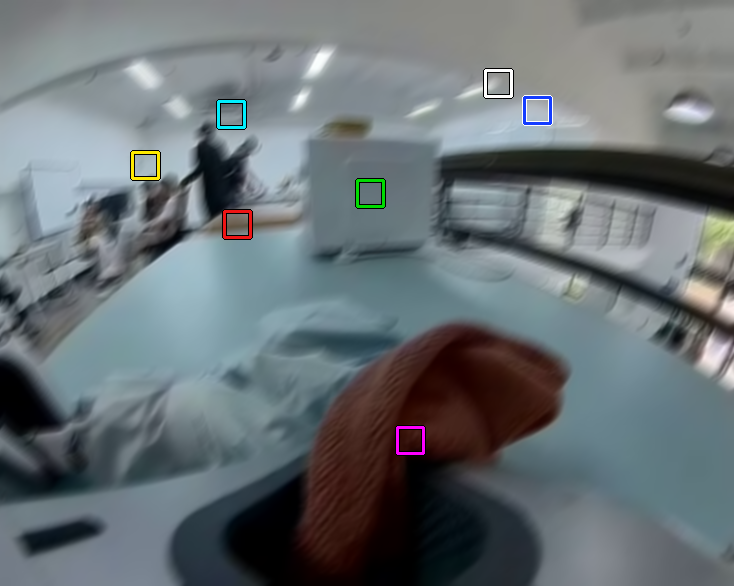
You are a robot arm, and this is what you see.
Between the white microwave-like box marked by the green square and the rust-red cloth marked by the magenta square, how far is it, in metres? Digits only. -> 0.57
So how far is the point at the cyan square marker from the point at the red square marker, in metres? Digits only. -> 5.66
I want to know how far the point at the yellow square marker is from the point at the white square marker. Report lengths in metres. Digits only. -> 6.87
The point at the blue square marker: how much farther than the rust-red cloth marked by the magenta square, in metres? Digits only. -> 4.32
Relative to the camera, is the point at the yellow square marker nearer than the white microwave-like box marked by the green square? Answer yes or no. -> No
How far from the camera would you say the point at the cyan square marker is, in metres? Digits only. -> 5.18
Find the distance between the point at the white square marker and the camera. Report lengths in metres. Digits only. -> 2.94
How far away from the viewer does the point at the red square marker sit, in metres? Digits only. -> 1.40
